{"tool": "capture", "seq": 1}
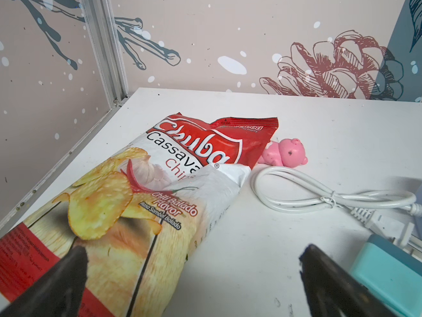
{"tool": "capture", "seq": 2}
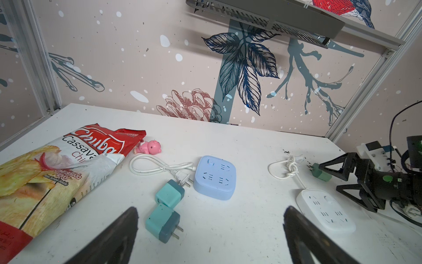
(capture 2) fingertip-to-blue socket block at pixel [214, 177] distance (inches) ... 10.2
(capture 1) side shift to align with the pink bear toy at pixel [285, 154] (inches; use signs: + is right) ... 4.6
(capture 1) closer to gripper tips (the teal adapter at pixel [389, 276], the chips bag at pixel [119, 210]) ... chips bag
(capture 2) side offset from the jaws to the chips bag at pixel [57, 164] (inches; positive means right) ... -10.9
